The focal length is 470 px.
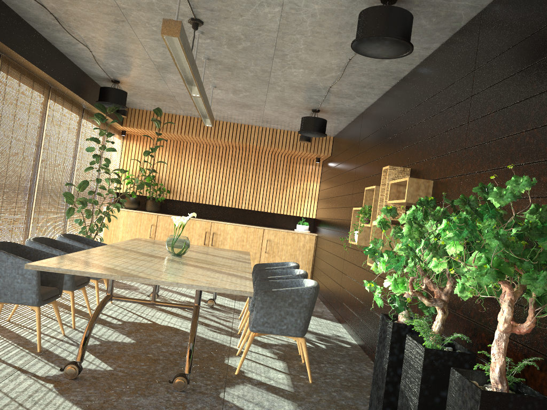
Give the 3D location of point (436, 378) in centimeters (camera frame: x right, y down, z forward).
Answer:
(99, 105, 287)

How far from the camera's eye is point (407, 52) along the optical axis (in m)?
3.93

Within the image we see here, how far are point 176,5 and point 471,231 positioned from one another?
3705 mm

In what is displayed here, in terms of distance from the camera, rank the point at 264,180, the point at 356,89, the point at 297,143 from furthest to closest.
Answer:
the point at 264,180 > the point at 297,143 > the point at 356,89

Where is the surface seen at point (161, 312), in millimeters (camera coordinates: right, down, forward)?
(-1589, 1521, 6727)

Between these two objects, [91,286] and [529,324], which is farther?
[91,286]

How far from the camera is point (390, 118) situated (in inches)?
245

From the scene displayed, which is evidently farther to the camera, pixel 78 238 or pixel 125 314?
pixel 78 238

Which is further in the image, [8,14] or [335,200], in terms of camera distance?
[335,200]

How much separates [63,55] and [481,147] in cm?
591

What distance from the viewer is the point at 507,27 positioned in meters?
3.48

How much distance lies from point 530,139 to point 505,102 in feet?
1.57

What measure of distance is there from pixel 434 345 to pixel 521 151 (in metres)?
1.37

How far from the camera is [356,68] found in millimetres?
5810

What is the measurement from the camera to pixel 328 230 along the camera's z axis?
9710 millimetres

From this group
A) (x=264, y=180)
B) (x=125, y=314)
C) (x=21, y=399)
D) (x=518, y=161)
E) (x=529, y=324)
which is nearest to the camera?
(x=529, y=324)

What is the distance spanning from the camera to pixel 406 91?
5714 millimetres

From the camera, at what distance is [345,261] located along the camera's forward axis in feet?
25.5

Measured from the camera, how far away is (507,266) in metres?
2.27

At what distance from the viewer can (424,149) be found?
483 cm

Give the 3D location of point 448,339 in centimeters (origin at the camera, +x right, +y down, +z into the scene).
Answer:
(118, 91, 320)

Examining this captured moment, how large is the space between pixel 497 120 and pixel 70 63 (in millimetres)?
6188

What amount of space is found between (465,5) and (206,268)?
3.39 m
